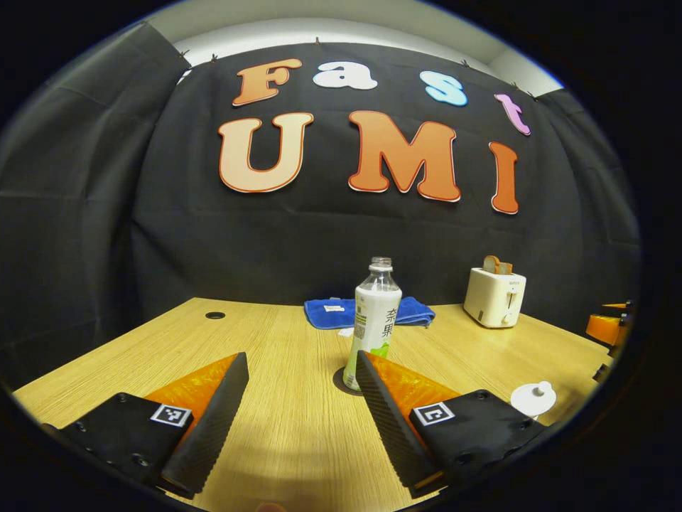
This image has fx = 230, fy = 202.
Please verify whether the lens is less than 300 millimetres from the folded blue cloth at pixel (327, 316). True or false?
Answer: False.
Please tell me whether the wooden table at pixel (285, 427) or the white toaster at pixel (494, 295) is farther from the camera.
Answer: I think the white toaster.
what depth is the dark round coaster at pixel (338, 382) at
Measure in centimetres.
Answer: Around 30.9 centimetres.
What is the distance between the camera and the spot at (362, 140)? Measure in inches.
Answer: 24.3 inches or so.
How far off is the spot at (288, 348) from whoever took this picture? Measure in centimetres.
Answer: Approximately 41.3 centimetres.
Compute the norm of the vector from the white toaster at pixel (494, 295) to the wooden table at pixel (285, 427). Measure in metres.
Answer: 0.606 metres
